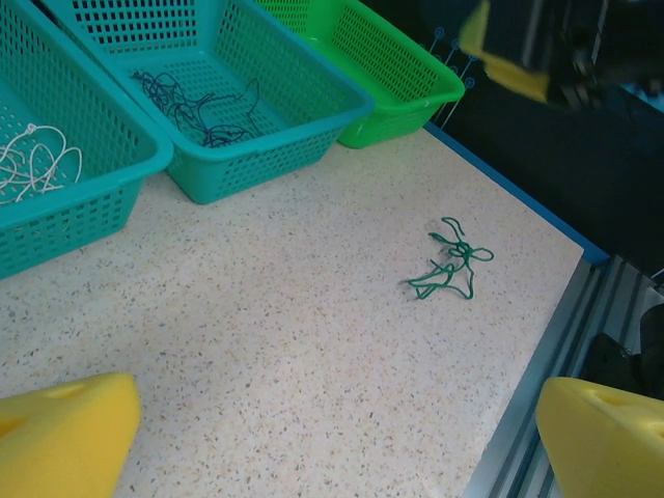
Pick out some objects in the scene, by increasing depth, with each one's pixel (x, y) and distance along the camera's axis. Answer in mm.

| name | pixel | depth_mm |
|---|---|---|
| white string | [12, 162] | 389 |
| teal plastic basket | [46, 79] | 404 |
| green string | [460, 249] | 528 |
| dark blue string | [164, 90] | 543 |
| teal plastic basket | [218, 47] | 619 |
| green plastic basket | [408, 84] | 714 |

